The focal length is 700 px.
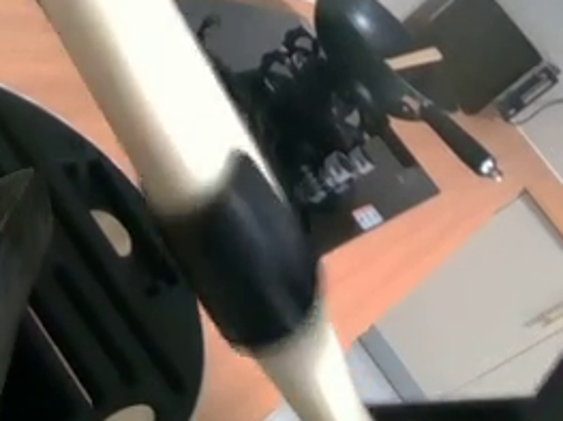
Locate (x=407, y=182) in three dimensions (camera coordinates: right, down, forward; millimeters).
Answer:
(200, -43, 1117)

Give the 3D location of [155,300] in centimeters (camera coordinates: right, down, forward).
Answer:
(-3.8, 2.7, 20.6)

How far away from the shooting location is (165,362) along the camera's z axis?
0.629 feet

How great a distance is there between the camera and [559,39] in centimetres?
198.3

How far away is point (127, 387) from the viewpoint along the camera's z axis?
17.8 centimetres

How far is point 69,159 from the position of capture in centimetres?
21.8

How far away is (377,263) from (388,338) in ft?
4.21

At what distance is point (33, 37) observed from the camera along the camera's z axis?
602mm

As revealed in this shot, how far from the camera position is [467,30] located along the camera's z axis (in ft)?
5.72

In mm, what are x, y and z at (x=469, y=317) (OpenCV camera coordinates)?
(534, 307, 1988)

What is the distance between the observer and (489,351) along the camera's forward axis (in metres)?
1.98

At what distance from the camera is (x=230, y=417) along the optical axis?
50.7 cm

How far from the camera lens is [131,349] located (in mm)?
187
